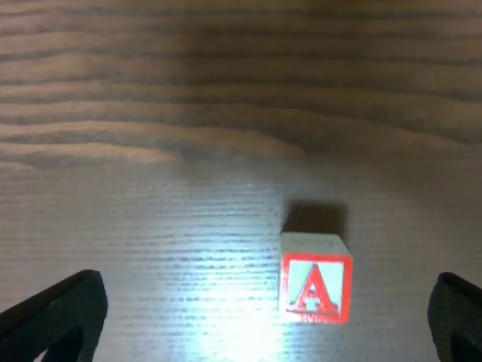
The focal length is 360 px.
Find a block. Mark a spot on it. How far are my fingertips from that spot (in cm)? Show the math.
Where the fingertips would meet: pixel (260, 291), depth ≈ 9.5 cm
Block: pixel (317, 258), depth ≈ 14.5 cm
Ahead = object depth − fingertip depth = 14.5 − 9.5 = 5.0 cm
Right of the fingertips ≈ 2.2 cm
Down from the fingertips ≈ 0.4 cm
Distance = √(ahead² + right² + down²) = √(5.0² + 2.2² + 0.4²) = 5.5 cm
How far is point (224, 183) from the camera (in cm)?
17.3
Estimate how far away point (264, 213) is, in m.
0.174
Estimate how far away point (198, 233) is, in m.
0.176
